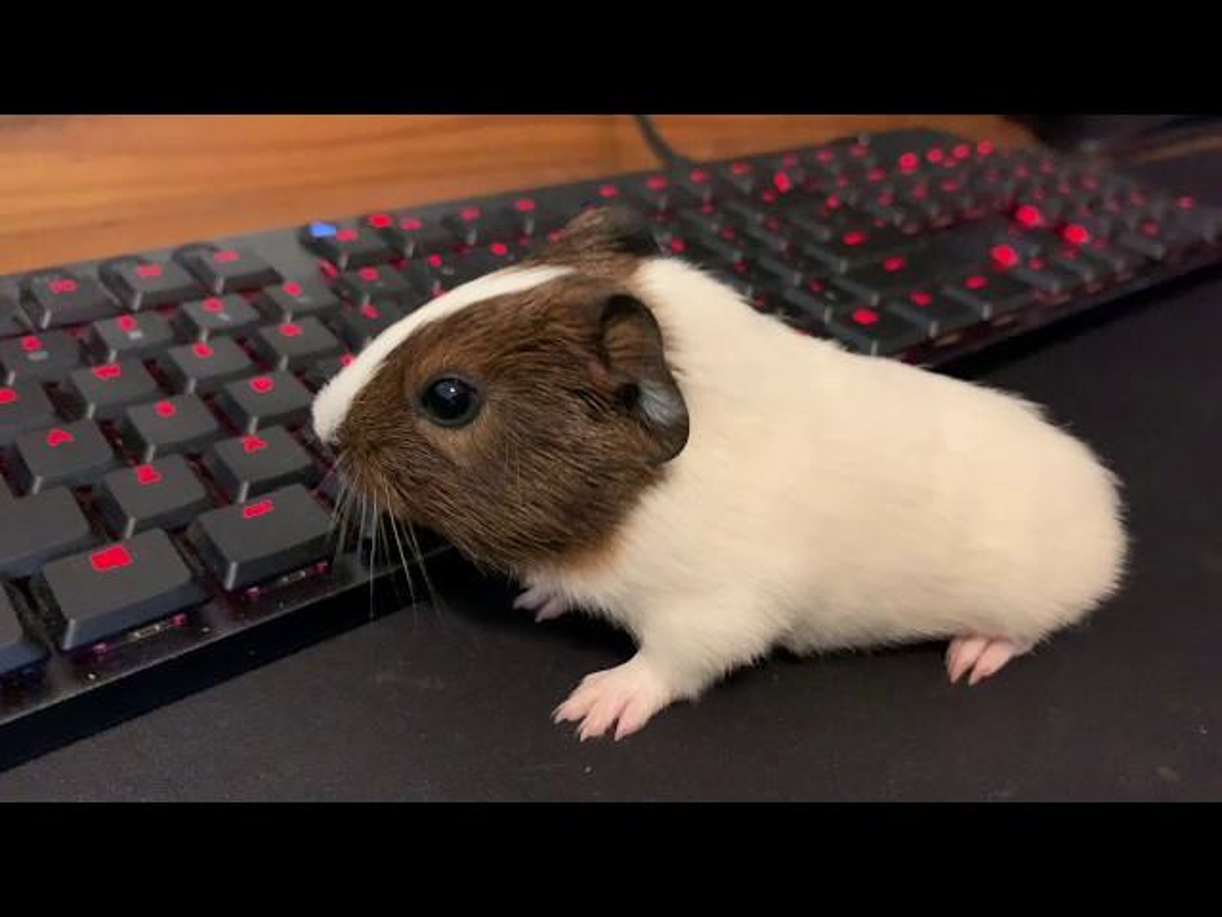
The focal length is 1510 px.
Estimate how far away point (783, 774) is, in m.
0.217
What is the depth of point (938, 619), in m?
0.248
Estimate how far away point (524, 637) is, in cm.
23.9
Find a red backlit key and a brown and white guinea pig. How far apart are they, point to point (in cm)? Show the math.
Red backlit key: pixel (115, 589), depth ~ 21.0 cm
Brown and white guinea pig: pixel (715, 474), depth ~ 23.9 cm
Difference across the image ~ 8.7 cm
Depth difference = 23.9 - 21.0 = 2.9 cm
Straight-line distance = sqrt(difference across the image**2 + depth difference**2) = sqrt(8.7**2 + 2.9**2) = 9.2 cm
